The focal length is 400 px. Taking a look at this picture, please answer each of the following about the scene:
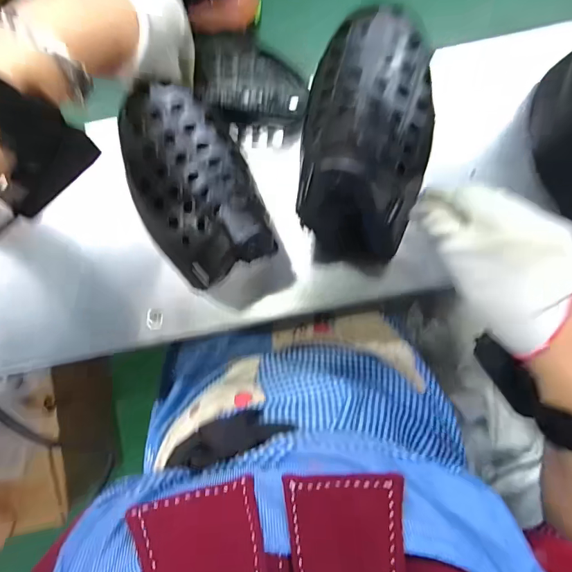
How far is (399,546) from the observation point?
186 mm

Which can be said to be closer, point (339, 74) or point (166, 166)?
point (339, 74)

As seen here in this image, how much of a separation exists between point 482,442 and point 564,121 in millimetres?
505

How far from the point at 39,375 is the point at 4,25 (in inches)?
31.86

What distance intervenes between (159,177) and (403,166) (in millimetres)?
163

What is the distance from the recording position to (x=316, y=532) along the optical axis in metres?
0.20

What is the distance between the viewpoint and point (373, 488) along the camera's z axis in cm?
21.3

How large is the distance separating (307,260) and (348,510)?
27.1 centimetres

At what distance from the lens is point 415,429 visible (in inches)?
14.48

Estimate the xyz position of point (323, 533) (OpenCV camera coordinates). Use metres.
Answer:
(0.019, 0.124, 0.201)

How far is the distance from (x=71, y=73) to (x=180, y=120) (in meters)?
0.07

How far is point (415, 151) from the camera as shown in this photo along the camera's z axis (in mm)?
258

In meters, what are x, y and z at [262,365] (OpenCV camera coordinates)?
(-0.024, 0.081, 0.411)

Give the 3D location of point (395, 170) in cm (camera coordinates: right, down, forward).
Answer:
(6.7, -7.1, 24.5)

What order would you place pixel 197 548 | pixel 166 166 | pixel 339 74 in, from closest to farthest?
pixel 197 548, pixel 339 74, pixel 166 166

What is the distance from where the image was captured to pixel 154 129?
27.2 cm

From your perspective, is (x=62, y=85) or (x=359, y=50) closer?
(x=62, y=85)

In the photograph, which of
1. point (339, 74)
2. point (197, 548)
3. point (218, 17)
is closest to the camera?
point (197, 548)

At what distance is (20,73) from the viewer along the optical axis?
0.20 meters

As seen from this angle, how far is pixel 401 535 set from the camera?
19.0 centimetres

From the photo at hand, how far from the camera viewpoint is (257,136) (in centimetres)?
42.1

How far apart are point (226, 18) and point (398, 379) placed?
15.88 inches

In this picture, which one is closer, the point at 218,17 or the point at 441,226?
the point at 441,226
